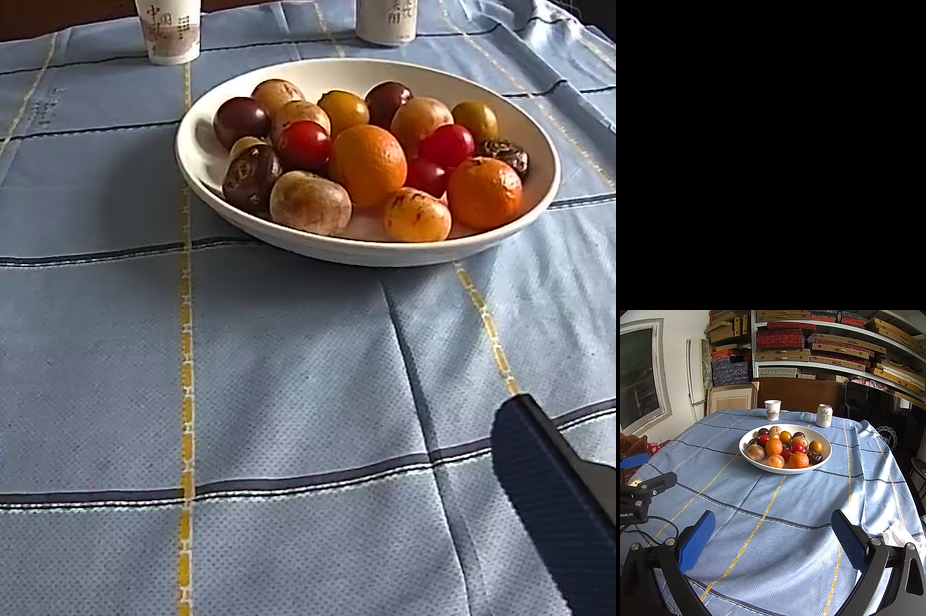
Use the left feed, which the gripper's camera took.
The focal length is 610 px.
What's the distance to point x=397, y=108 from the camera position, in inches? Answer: Estimated at 15.6in.
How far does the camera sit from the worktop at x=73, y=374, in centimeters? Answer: 28.8cm.
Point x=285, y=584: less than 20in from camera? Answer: yes
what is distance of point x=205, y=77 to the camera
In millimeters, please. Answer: Its depth is about 541mm.
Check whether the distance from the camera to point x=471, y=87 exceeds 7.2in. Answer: yes
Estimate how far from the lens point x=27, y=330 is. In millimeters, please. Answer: Looks like 306mm.
